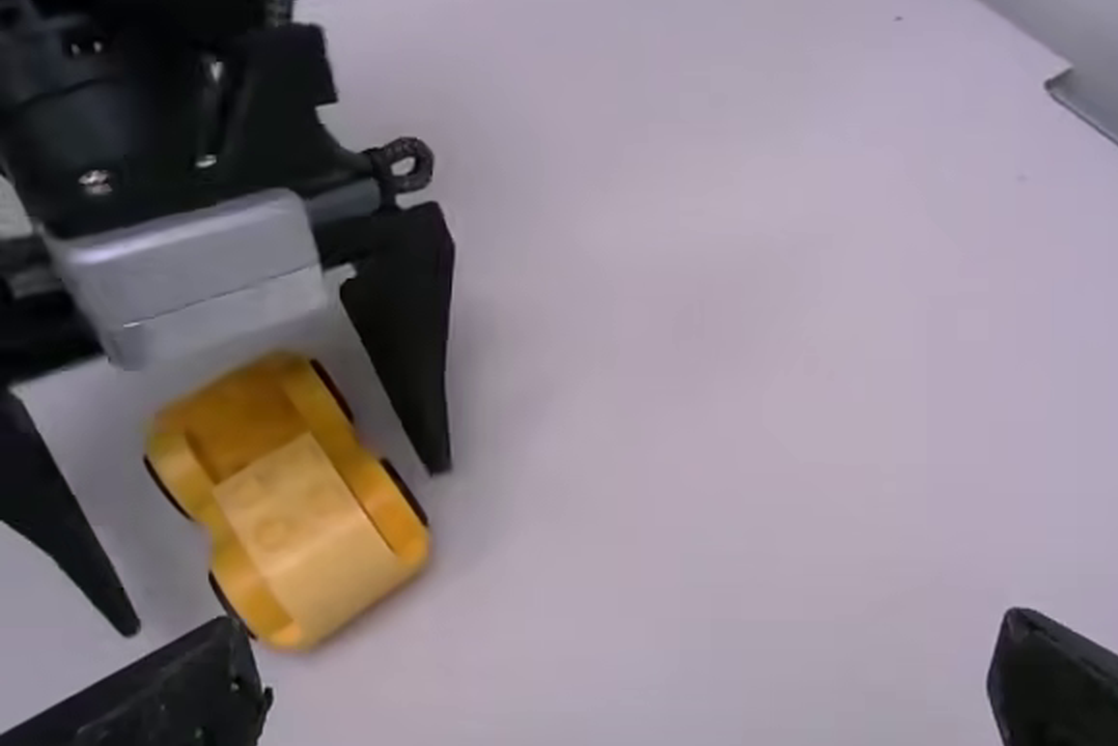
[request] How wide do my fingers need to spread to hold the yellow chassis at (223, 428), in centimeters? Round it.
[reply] 5
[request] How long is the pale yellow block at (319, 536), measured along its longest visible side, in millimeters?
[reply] 52
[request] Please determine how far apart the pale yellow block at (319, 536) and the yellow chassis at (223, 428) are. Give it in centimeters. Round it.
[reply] 6
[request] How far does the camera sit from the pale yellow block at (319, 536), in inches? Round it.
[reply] 8
